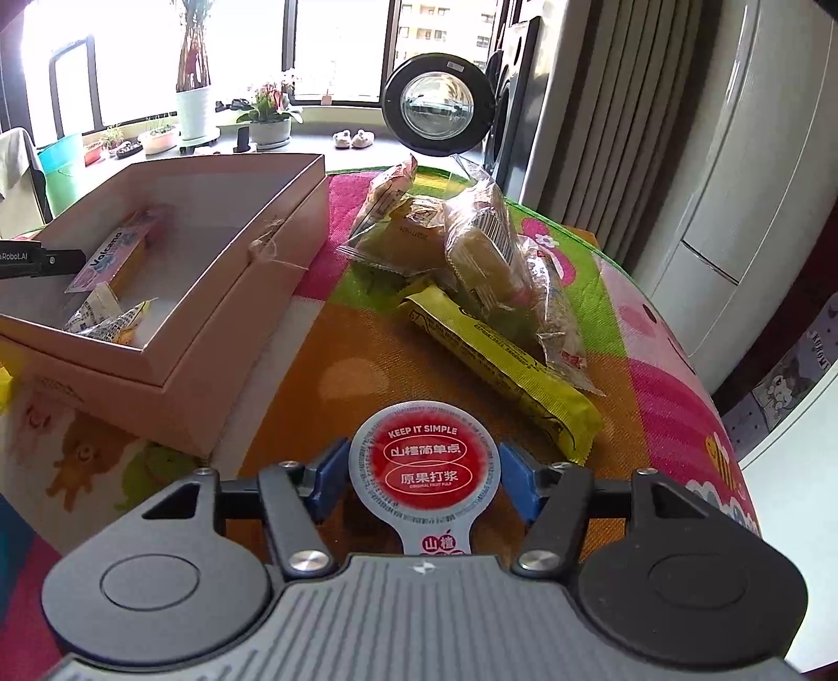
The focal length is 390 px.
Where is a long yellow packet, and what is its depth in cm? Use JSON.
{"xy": [557, 407], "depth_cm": 17.3}
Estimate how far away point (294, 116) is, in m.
1.92
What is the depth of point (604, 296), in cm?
27.1
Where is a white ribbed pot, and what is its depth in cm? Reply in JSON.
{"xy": [196, 107], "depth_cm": 175.4}
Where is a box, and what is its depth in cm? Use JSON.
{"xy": [219, 304], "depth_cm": 14.6}
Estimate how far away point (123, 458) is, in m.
0.14
